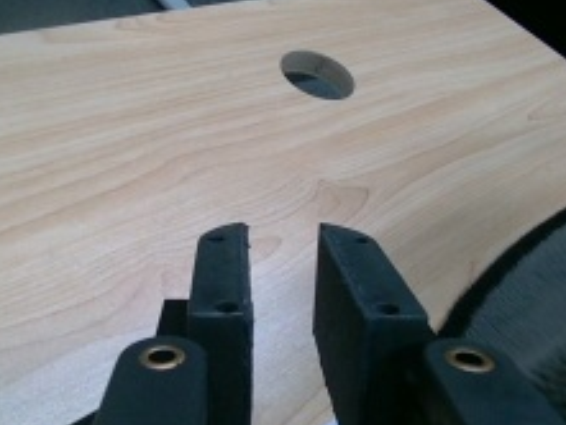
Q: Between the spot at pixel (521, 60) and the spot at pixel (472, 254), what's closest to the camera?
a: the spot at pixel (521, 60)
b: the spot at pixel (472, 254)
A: b
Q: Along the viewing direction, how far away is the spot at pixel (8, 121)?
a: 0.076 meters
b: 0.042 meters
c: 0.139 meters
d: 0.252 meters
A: d
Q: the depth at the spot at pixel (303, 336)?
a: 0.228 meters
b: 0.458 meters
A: a
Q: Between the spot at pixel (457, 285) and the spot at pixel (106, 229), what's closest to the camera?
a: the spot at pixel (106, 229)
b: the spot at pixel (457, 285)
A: a
